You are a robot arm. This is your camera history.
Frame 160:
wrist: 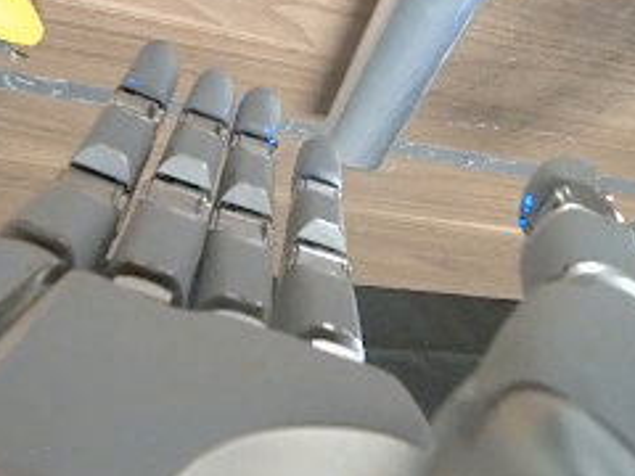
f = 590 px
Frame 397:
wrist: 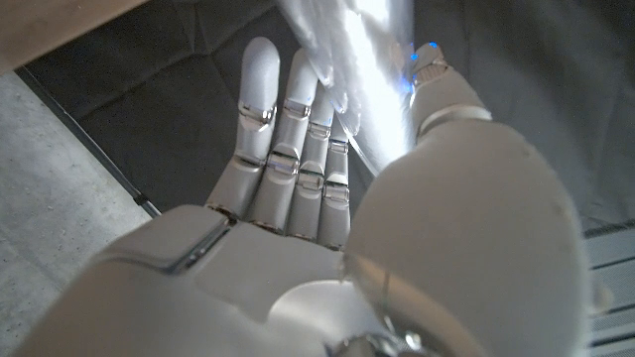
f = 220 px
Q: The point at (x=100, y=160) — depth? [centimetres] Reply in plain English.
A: 50.1 cm, roughly.
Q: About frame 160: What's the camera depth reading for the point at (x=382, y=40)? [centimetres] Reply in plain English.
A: About 27.9 cm from the camera.
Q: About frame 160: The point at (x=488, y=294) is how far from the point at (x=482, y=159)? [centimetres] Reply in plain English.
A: roughly 29.9 cm
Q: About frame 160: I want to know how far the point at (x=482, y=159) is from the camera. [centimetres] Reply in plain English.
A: About 43.1 cm from the camera.
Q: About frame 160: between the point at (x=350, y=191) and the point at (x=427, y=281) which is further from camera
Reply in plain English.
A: That would be the point at (x=427, y=281).
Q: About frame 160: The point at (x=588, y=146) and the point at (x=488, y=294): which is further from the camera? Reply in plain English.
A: The point at (x=488, y=294), by depth.
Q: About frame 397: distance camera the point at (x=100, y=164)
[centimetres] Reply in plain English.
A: The depth is 50.9 cm.
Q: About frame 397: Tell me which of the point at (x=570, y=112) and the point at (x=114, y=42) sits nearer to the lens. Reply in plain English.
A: The closer one is the point at (x=114, y=42).
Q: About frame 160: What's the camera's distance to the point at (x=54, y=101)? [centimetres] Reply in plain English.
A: About 34.6 cm from the camera.
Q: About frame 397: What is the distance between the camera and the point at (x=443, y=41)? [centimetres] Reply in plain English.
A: 42.6 cm, roughly.
